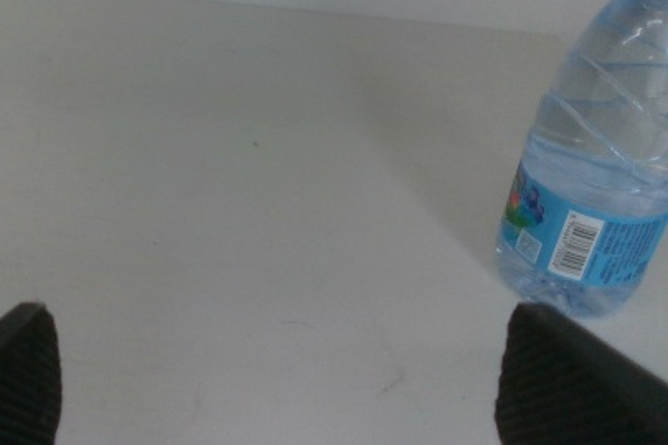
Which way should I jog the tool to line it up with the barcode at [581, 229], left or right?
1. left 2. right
2
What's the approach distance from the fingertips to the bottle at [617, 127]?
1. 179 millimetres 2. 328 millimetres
1
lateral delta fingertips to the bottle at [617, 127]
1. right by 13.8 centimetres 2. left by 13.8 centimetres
1
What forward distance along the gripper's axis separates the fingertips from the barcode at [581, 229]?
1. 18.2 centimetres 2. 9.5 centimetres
1
